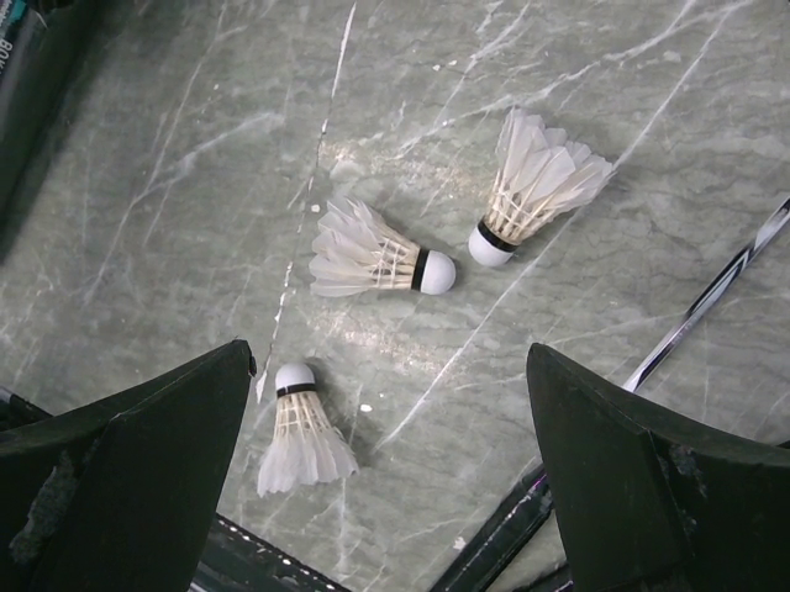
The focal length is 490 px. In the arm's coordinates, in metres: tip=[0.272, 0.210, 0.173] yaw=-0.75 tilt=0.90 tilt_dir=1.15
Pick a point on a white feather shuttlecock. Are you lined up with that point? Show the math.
White feather shuttlecock: pixel (309, 453)
Where the gripper would land if it went straight down: (497, 315)
Offset right in the picture ≈ -0.105 m
Offset up in the picture ≈ -0.085 m
Picture right, in the arm's axes = (cos(yaw), sin(yaw)) = (cos(-0.75), sin(-0.75)) = (0.732, -0.682)
Picture up, in the arm's axes = (-sin(yaw), cos(yaw)) = (0.682, 0.732)
Move = offset right × picture right + offset up × picture up = -0.105 × (0.732, -0.682) + (-0.085) × (0.682, 0.732) = (-0.135, 0.009) m
New position = tip + move = (0.272, 0.210) + (-0.135, 0.009) = (0.137, 0.219) m
Length of the move = √((-0.135)² + 0.009²) = 0.135 m
Lined up (within 0.02 m)? 0.135 ≥ 0.02, so no
